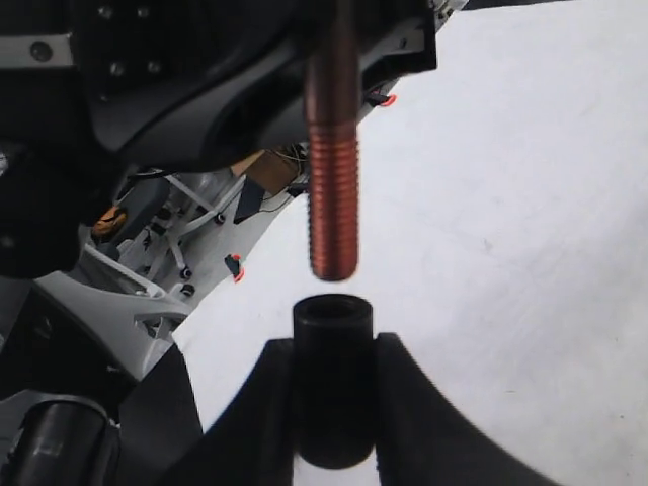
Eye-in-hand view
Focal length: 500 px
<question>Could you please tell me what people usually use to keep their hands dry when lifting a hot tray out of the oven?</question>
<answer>Oven gloves or a dry cloth.</answer>
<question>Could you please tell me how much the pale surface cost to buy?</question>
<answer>Sorry, the photo can't show that.</answer>
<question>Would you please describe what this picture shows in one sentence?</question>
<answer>A reddish-copper threaded rod points down just above a black cylindrical piece, with dark robot parts on the left and a pale surface behind.</answer>
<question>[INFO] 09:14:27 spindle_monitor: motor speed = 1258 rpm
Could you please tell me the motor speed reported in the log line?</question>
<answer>The reported motor speed is 1258 rpm.</answer>
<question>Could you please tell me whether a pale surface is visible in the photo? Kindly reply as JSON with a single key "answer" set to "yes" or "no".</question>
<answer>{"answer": "yes"}</answer>
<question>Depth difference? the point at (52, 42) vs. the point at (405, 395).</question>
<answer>26 mm.</answer>
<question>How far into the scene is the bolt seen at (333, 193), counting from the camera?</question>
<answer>90 mm.</answer>
